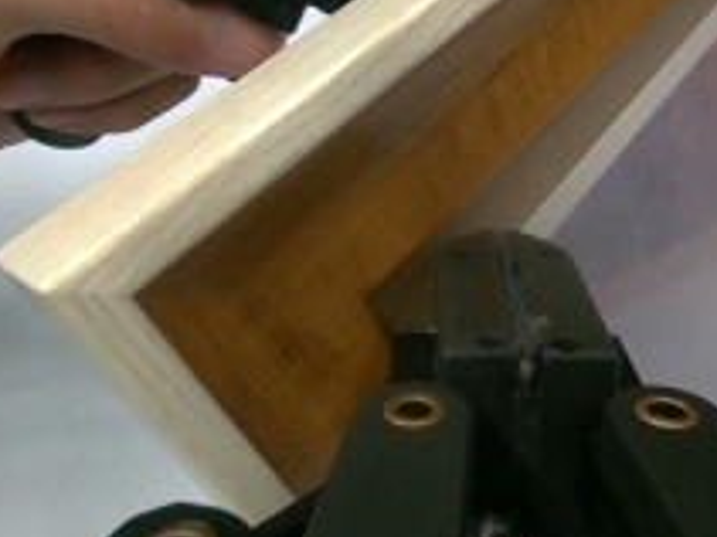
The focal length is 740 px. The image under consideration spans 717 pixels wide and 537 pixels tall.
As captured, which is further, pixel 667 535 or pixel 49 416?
pixel 49 416

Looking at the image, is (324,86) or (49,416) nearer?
(324,86)

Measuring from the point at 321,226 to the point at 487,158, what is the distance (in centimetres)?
3.2

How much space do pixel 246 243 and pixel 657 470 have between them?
0.161 feet

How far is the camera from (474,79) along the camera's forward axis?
0.113 metres

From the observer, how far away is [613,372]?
0.075 meters

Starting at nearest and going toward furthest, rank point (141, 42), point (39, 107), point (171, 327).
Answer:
1. point (171, 327)
2. point (141, 42)
3. point (39, 107)

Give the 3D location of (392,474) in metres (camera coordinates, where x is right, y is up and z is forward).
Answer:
(0.003, -0.018, 0.064)

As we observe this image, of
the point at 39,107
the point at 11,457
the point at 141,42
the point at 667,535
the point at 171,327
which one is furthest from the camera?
the point at 11,457

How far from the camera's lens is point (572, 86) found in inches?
4.91

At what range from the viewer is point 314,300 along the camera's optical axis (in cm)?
9.1

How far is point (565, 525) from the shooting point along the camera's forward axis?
0.080 m

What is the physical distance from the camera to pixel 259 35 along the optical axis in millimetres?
133

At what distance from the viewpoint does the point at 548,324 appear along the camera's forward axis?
8.1 centimetres

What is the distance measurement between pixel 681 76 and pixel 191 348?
0.424 ft

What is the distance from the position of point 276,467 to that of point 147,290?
0.030 m

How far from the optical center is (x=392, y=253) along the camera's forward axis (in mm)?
98

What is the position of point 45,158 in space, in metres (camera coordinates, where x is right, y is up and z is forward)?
(-0.155, 0.055, 0.382)

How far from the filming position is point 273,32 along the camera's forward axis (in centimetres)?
13.3

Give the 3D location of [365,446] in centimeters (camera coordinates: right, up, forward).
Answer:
(0.1, -1.6, 6.8)

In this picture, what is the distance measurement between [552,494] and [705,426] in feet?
0.065

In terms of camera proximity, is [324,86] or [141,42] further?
[141,42]

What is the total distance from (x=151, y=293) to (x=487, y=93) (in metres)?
0.061
